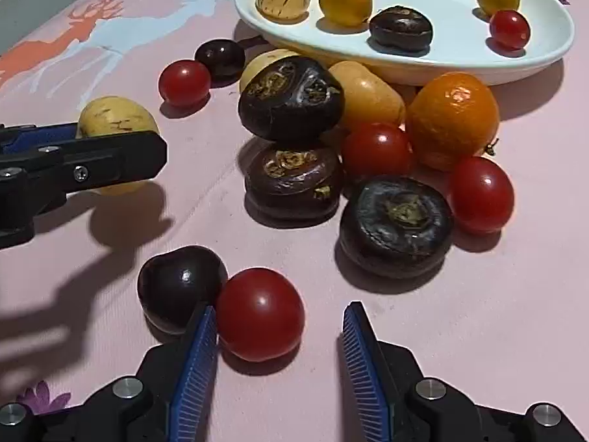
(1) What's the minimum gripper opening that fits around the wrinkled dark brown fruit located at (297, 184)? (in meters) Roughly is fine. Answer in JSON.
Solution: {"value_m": 0.04}
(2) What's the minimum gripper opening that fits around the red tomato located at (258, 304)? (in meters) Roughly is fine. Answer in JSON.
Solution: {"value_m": 0.03}
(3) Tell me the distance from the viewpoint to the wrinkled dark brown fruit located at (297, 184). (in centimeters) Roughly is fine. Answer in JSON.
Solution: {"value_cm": 16}
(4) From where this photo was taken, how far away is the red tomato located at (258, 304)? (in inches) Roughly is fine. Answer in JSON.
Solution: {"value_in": 5}
